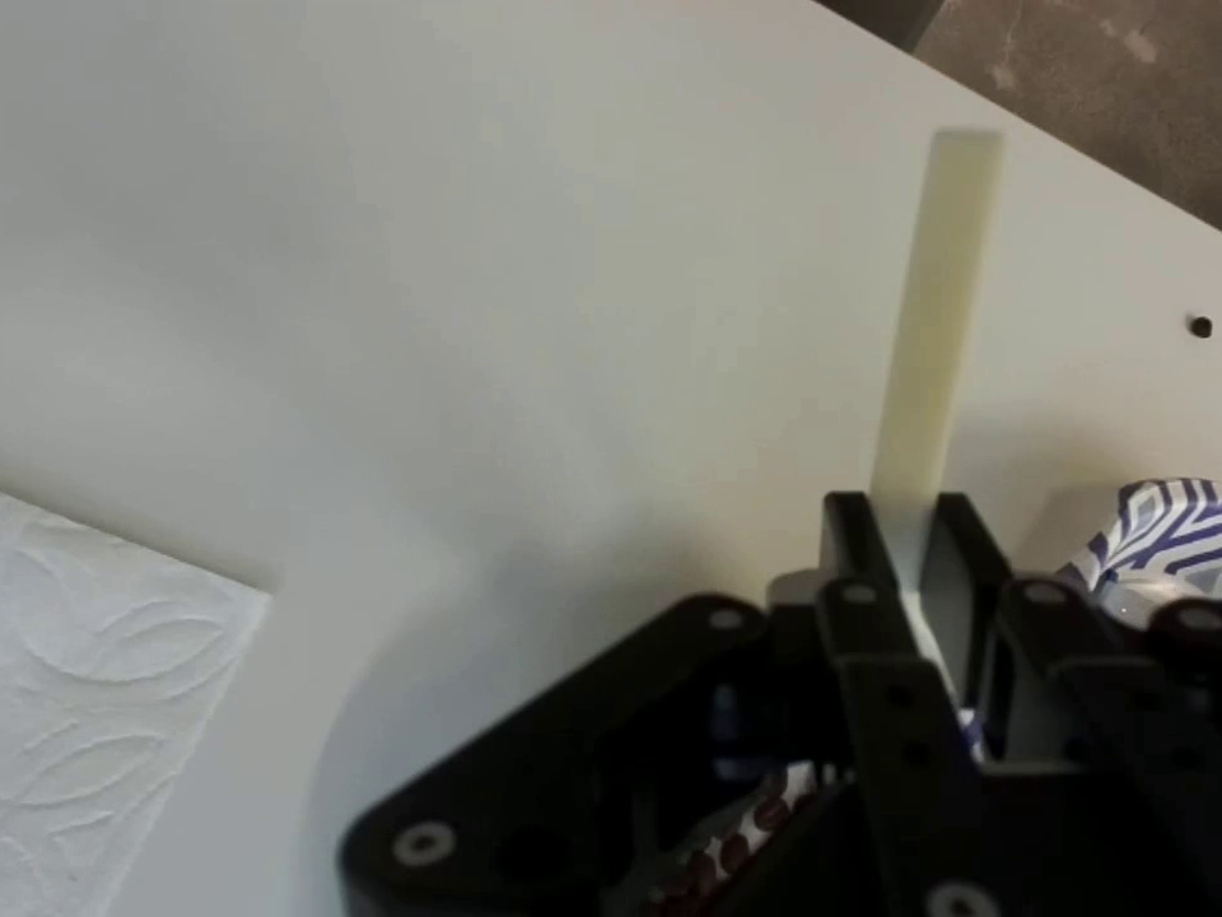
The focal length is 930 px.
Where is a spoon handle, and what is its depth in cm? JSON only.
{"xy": [940, 306], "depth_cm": 15.0}
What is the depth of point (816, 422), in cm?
29.1
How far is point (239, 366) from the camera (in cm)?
23.1
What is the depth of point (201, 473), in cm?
22.0
